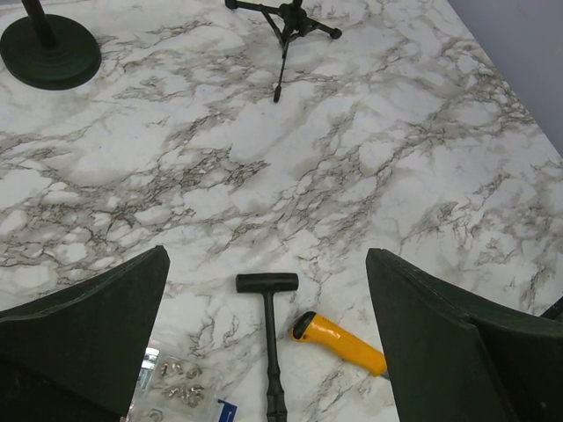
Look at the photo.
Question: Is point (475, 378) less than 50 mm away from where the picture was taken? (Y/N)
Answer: N.

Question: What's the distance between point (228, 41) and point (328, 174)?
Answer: 260 mm.

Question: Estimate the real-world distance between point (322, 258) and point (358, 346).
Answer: 115 mm.

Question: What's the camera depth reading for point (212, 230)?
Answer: 423 mm.

